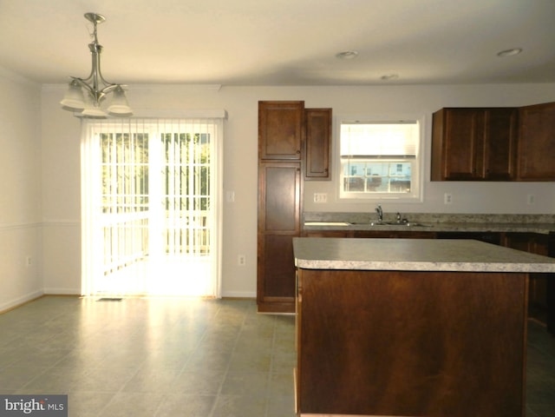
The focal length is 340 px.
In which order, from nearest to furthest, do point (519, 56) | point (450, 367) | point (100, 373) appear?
point (450, 367)
point (100, 373)
point (519, 56)

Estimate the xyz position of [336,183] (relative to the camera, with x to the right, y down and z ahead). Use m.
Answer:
(0.74, -0.31, 4.24)

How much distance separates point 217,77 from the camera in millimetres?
3871

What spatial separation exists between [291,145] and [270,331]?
6.30 feet

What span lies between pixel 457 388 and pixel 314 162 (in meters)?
2.65

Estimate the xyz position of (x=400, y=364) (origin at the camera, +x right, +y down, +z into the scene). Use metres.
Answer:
(0.65, 0.83, 1.81)

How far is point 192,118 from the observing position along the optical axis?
4.10 metres

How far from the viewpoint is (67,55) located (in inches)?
128

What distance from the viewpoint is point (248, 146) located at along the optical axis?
13.8 feet

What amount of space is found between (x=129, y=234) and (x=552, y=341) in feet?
14.8

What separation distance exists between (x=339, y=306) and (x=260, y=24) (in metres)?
2.17

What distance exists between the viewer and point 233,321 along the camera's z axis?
3.46 metres

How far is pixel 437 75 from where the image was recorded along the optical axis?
3.75 m

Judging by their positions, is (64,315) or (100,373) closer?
(100,373)

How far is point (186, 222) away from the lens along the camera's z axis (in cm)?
415

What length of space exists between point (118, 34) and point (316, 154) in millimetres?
2247

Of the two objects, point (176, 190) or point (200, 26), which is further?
point (176, 190)

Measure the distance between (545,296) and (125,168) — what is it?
4790 millimetres

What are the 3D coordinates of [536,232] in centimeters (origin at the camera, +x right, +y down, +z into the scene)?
(264, 24, 346)

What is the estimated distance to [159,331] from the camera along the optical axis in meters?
3.17

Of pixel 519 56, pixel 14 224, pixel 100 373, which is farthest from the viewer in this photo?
pixel 14 224

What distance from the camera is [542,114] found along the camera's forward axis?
11.8ft
